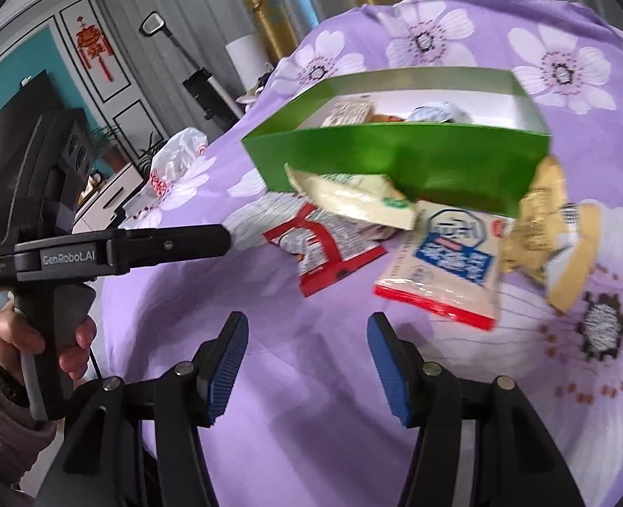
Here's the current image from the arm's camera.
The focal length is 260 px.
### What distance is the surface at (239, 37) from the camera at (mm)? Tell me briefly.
The distance between the lens and the surface at (239, 37) is 964 millimeters.

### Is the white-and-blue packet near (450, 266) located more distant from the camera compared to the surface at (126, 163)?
no

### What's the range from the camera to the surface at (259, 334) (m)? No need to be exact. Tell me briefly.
The estimated depth of the surface at (259, 334) from the camera is 0.16 meters.

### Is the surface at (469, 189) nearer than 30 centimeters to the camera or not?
yes

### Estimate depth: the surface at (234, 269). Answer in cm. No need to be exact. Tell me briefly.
The range from the camera to the surface at (234, 269) is 21 centimeters.

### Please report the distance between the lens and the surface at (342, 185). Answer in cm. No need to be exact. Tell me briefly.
In camera coordinates, the surface at (342, 185) has a depth of 15 centimeters.

